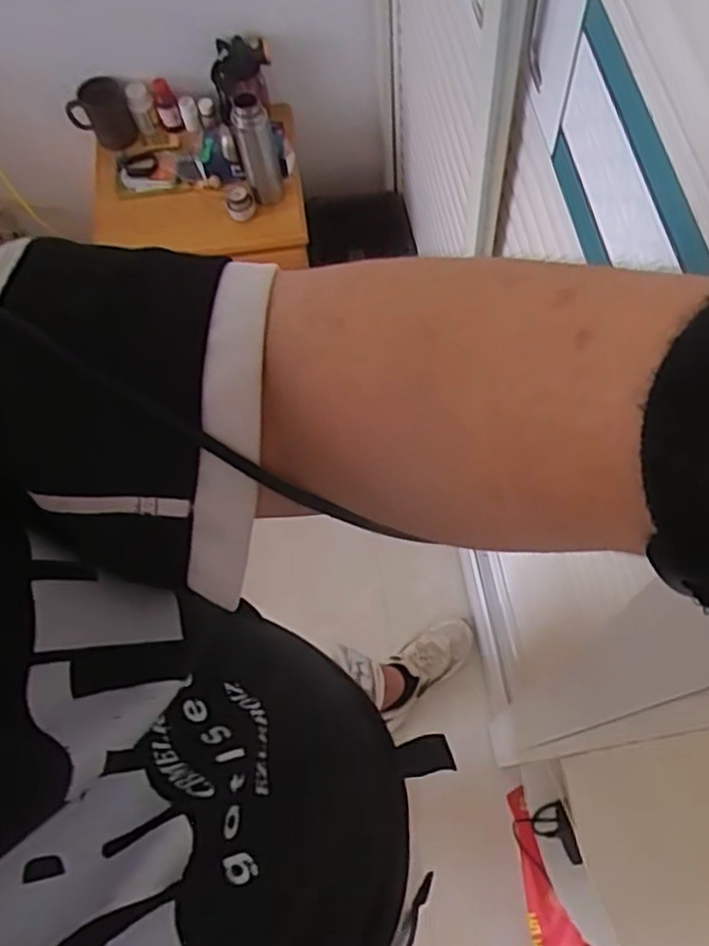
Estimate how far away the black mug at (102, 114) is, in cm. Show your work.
Endpoints: (77, 89), (139, 135)
Physical size ≈ 15.7 cm
Size in the image = √((139 − 77)² + (135 − 89)²) = 77 px
Focal length ≈ 720 px
Distance = focal length × physical size ÷ size in the image = 720 × 15.7 ÷ 77 = 146.8 cm
